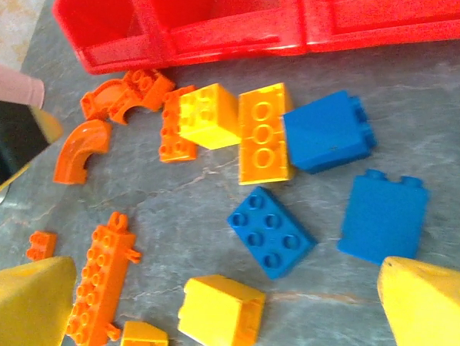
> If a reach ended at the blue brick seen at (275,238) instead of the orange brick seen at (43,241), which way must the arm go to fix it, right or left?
left
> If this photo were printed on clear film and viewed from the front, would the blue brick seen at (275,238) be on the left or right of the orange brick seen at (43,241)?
right
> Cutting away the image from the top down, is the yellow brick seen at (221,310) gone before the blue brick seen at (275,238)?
no
